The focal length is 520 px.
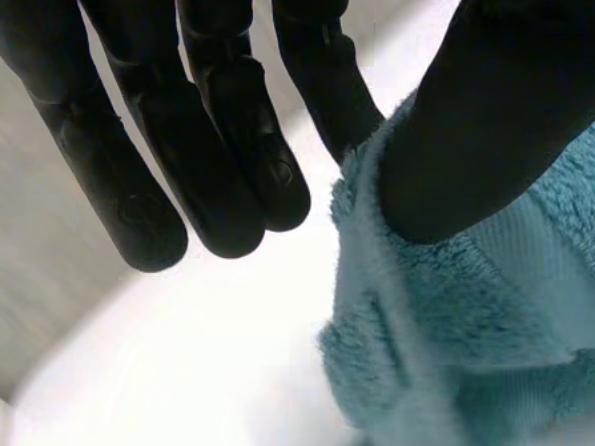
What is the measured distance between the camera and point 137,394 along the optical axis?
0.467 metres

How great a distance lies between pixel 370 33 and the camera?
73.8 cm

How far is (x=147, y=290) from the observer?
61.8 cm

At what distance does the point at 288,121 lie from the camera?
28.11 inches

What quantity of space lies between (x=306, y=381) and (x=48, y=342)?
1.447 ft

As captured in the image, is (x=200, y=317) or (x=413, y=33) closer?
(x=200, y=317)

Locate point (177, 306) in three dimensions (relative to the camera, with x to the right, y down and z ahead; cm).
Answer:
(-12.6, 8.9, 54.3)

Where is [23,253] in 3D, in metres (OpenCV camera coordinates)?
(-0.326, 0.037, 0.613)

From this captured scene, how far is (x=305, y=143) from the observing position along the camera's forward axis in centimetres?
64.6

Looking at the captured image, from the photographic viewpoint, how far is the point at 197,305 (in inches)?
20.44

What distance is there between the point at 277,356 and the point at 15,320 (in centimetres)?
40.8

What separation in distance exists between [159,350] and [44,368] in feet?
0.773

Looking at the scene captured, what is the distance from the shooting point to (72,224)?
62.9cm

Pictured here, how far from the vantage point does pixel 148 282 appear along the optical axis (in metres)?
0.631

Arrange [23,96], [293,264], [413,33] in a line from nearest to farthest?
[293,264], [23,96], [413,33]

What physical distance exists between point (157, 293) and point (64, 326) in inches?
6.13

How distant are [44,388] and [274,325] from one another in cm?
35.0

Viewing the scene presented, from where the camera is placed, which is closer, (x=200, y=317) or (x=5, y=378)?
(x=200, y=317)

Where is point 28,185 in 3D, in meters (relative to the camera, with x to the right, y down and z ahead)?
(-0.310, -0.043, 0.600)

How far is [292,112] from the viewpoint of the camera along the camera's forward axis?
71.4 cm

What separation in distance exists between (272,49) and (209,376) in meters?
0.436

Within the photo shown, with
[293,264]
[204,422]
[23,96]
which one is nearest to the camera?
[204,422]

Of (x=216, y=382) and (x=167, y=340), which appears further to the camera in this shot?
(x=167, y=340)
